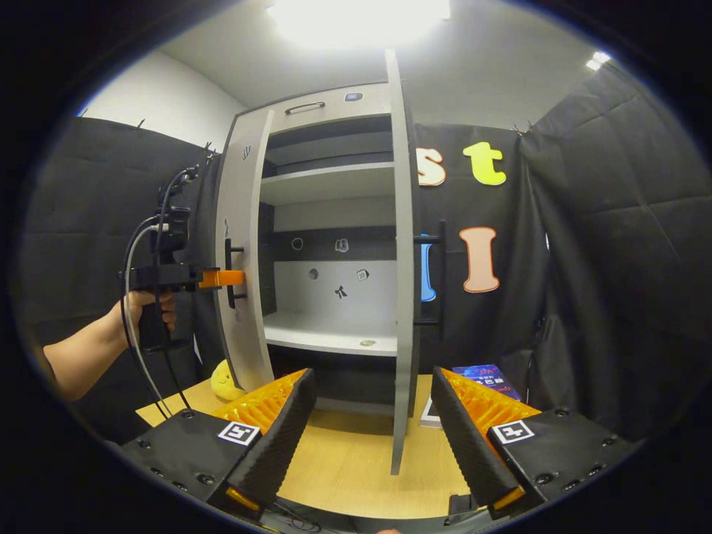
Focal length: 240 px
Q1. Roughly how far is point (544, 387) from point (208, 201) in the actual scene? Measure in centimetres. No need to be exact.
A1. 210 centimetres.

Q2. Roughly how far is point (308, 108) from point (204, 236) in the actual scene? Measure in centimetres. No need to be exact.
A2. 112 centimetres.

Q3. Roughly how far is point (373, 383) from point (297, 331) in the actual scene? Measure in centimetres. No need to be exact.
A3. 29 centimetres.

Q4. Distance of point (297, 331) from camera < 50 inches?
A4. Yes.

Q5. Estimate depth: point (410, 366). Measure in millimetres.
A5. 215 millimetres.

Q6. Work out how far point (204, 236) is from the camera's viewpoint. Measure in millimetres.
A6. 1238 millimetres.

